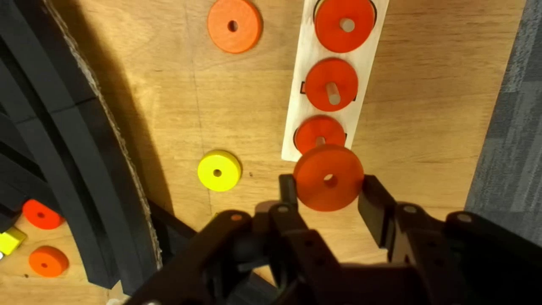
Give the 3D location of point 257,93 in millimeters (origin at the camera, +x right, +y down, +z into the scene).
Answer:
(-12, -48, 248)

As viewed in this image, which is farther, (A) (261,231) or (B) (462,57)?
(B) (462,57)

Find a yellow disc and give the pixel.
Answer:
(219, 170)

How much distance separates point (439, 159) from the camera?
25.8 cm

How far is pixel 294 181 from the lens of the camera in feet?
0.518

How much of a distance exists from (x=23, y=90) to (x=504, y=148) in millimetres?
1352

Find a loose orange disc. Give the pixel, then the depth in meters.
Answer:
[234,26], 0.225 meters

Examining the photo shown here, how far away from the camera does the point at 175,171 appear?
284 millimetres

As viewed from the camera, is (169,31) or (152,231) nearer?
(169,31)

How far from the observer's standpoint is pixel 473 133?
24.7cm

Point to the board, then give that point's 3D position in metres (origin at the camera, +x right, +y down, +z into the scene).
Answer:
(291,142), at (0.016, -0.010, 0.260)

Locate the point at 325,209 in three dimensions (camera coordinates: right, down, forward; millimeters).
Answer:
(29, 30, 168)

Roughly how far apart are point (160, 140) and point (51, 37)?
0.348ft

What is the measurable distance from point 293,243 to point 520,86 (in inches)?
49.08

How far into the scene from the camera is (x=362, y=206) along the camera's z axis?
16.7cm

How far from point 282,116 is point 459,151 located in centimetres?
14.7

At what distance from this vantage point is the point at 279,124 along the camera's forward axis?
25.8 cm

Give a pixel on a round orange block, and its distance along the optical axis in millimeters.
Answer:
(326, 198), 166 millimeters

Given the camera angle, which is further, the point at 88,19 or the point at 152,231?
the point at 152,231

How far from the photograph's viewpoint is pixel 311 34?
218 millimetres

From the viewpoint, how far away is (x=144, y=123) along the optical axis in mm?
267
